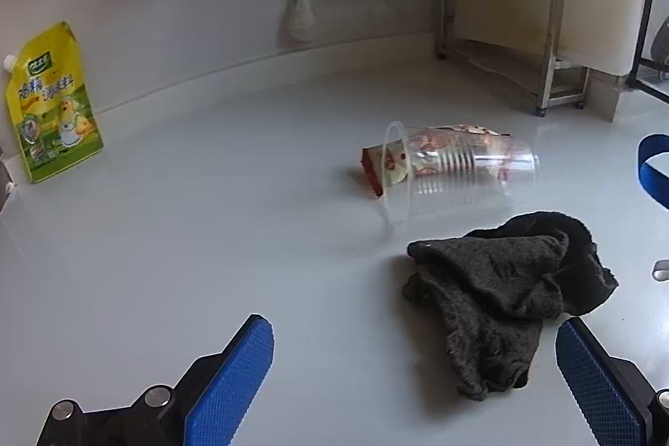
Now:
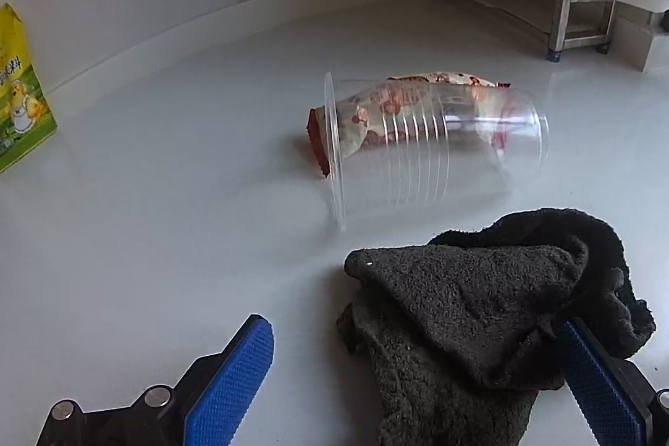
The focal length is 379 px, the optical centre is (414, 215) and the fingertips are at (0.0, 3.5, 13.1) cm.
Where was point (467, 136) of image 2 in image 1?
[480, 171]
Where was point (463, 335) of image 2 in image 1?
[493, 286]
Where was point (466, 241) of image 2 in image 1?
[489, 234]
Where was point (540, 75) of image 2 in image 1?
[529, 127]
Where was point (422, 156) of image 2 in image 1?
[450, 183]
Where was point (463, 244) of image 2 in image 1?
[487, 236]
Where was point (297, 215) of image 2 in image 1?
[356, 224]
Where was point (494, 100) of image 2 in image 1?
[499, 145]
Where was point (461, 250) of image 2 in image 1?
[486, 239]
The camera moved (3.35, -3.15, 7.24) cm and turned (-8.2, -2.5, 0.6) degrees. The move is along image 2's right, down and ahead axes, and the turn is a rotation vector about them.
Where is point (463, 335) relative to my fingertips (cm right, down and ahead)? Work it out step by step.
In image 1: (493, 286)
Lens distortion: small
Corrected for the turn = (493, 286) rotated by (8.2, 2.5, -0.6) degrees = (509, 230)
Disparity in y = 230 − 335 = -105 px
Pixels from centre = 230 − 215 = 15 px
Depth = (focal length × move down − pixels from centre × move ahead) ÷ disparity = (379 × (-3.15) − 15 × 7.24) ÷ (-105) = (-1193.85 − 108.6) ÷ (-105) = -1302.45 ÷ (-105) = 12.4 cm
Right of the camera ≈ 1.7 cm
Down from the camera ≈ 4.1 cm
Offset = (right, down, depth) − fingertips = (1.7, 4.1, 12.4) − (0.0, 3.5, 13.1) = (1.7, 0.6, -0.7) cm
If I closed now, would that point be between the fingertips? yes
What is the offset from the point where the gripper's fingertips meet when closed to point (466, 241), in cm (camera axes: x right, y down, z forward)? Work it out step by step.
In image 1: (489, 234)
Lens distortion: small
Corrected for the turn = (489, 234) rotated by (8.2, 2.5, -0.6) degrees = (507, 179)
Disparity in y = 179 − 241 = -62 px
Pixels from centre = 179 − 215 = -36 px
Depth = (focal length × move down − pixels from centre × move ahead) ÷ disparity = (379 × (-3.15) − (-36) × 7.24) ÷ (-62) = (-1193.85 − (-260.64)) ÷ (-62) = -933.21 ÷ (-62) = 15.1 cm
Right of the camera = (x − centre x) × depth ÷ focal length = (466 − 414) × 15.1 ÷ 379 = 2.1 cm
Down from the camera = (y − centre y) × depth ÷ focal length = (241 − 215) × 15.1 ÷ 379 = 1.0 cm
Offset = (right, down, depth) − fingertips = (2.1, 1.0, 15.1) − (0.0, 3.5, 13.1) = (2.1, -2.5, 2.0) cm
If I closed now, would that point be between the fingertips? no
